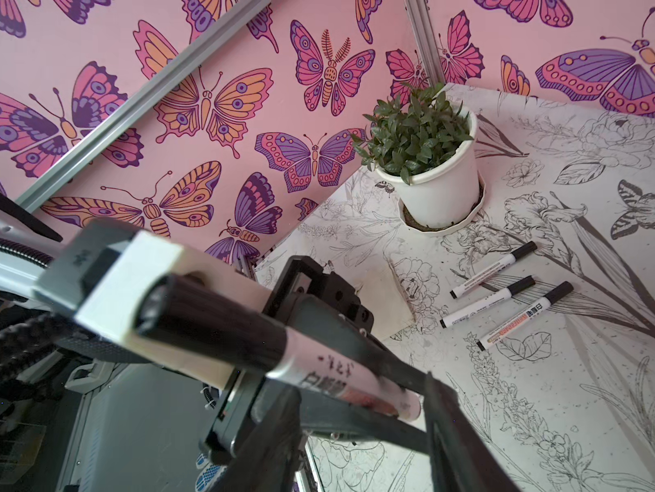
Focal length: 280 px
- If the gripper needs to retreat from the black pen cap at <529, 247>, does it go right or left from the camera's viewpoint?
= left
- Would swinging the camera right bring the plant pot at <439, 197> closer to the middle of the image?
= yes
